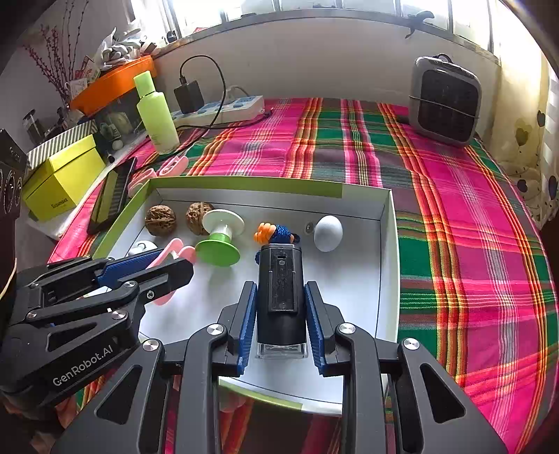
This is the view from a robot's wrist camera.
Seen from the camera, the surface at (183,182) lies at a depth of 19.6 centimetres.
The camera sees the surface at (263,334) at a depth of 10.0 centimetres.
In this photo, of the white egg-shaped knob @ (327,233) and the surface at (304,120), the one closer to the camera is the white egg-shaped knob @ (327,233).
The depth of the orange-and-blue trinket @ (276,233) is 15.1 centimetres.
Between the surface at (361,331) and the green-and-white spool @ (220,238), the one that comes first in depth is the surface at (361,331).
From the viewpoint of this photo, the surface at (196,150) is 29.1 centimetres away.
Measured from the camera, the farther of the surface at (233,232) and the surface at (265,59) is the surface at (265,59).
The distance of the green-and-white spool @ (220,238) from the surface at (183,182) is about 9.0 centimetres.
